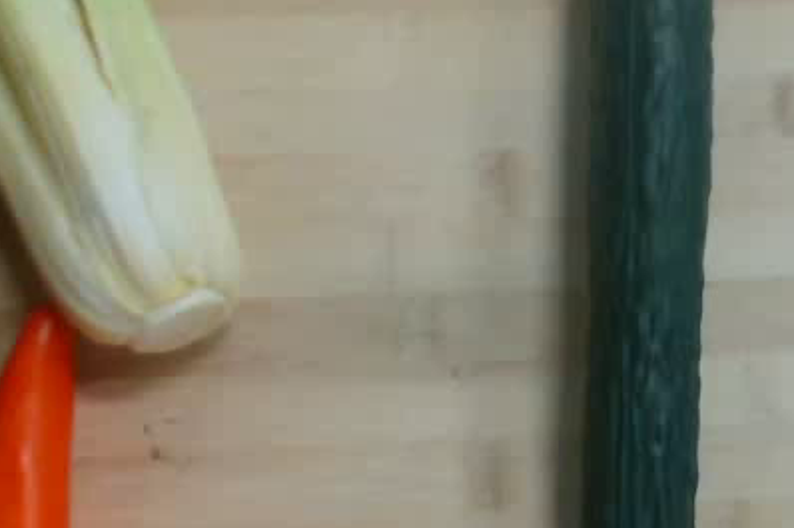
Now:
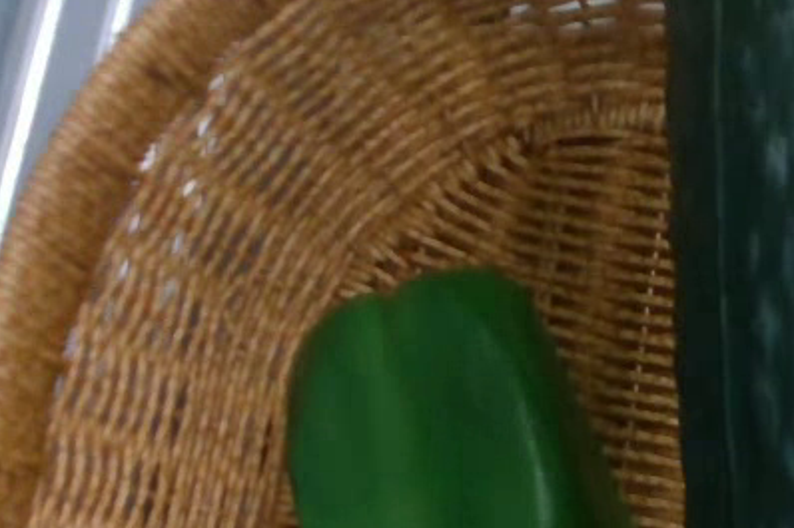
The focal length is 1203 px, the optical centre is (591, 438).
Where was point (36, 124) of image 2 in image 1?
out of view
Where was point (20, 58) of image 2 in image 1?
out of view
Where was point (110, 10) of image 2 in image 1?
out of view
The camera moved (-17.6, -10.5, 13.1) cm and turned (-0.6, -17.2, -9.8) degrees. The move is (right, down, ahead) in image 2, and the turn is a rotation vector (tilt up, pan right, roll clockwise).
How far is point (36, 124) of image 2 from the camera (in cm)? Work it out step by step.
Match in image 1: out of view, so can't triangulate
Depth by eye ≈ 35.4 cm
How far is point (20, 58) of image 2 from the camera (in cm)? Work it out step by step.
Match in image 1: out of view, so can't triangulate
Depth by eye ≈ 35.7 cm
